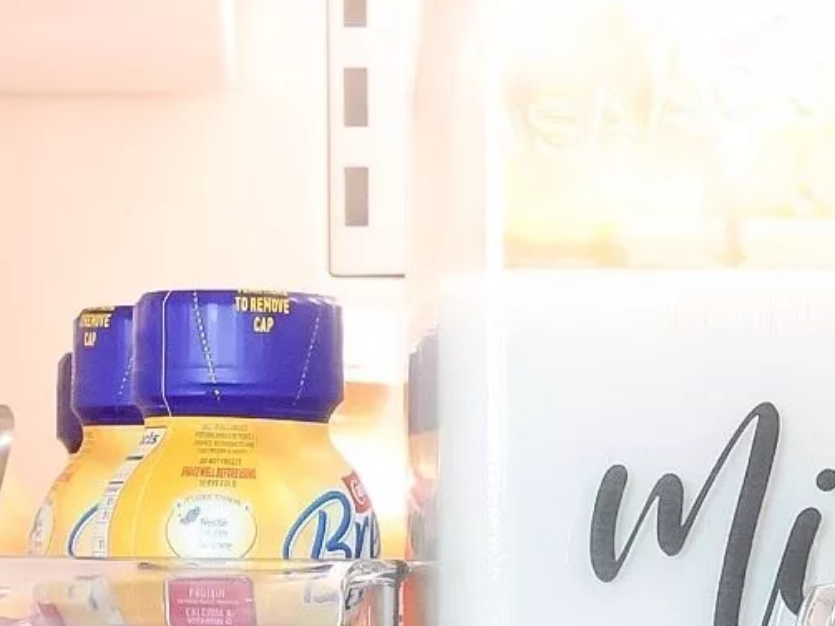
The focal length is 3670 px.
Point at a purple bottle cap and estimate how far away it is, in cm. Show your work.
Position in the image: (239, 352)
Opposite edges: (131, 347), (346, 359)
Apparent span = √((346 - 131)² + (359 - 347)²) = 215 px
True span ≈ 4.5 cm
Depth = focal length × true span / apparent span = 3670 × 4.5 / 215 = 76.8 cm
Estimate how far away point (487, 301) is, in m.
0.737
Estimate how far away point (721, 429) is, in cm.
73.1
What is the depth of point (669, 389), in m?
0.732
